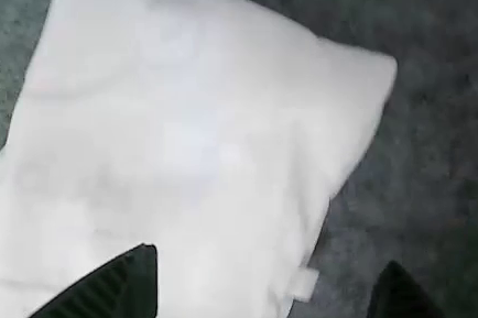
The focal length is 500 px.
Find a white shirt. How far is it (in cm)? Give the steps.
Location: (182, 156)
Endpoints: (11, 118), (316, 241)
Span in pixels = √((316 - 11)² + (241 - 118)²) = 329 px
Actual span ≈ 15.6 cm
Distance = focal length × actual span / span in pixels = 500 × 15.6 / 329 = 23.7 cm
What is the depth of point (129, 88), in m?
0.226
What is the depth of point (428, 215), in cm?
23.1
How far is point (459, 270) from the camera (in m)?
0.236
